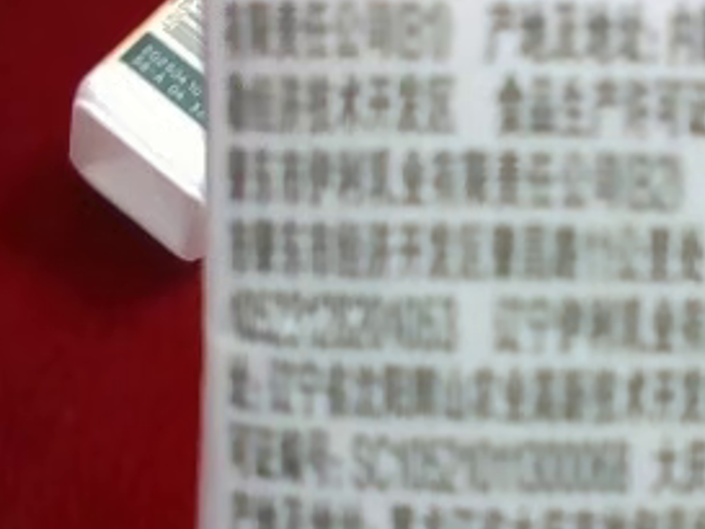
**Question:** Depth to the surface at <184, 212>, please.
**Answer:** 14.2 inches

**Question:** the depth at the surface at <329, 517>?
**Answer:** 2.7 inches

**Question:** distance from camera to the surface at <91, 205>?
**Answer:** 15.2 inches

**Question:** Please tell me the depth of the surface at <114, 150> as seen from the camera.
**Answer:** 14.1 inches

**Question:** At what distance from the camera does the surface at <109, 279> appear?
**Answer:** 15.0 inches

**Question:** Distance of the surface at <40, 300> from the lens?
**Answer:** 14.7 inches

**Question:** Report the depth value at the surface at <422, 202>.
**Answer:** 2.7 inches

